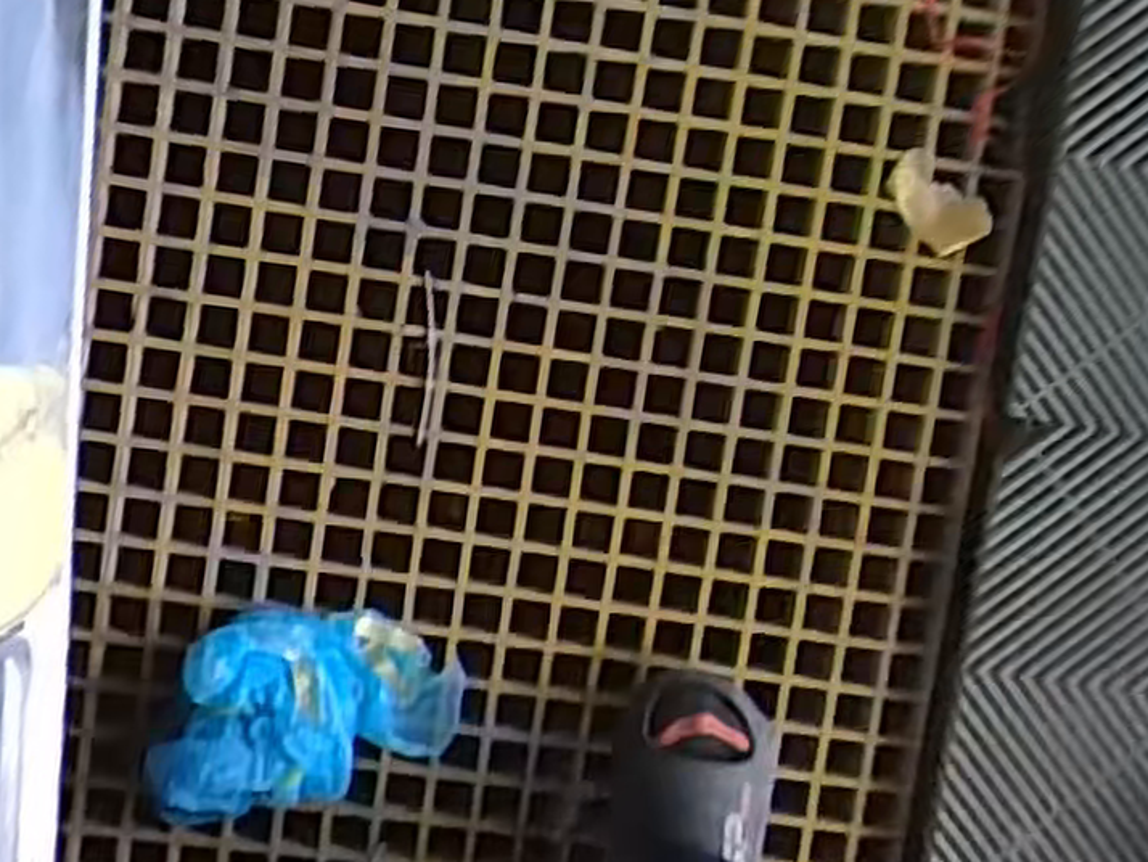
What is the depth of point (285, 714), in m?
0.868
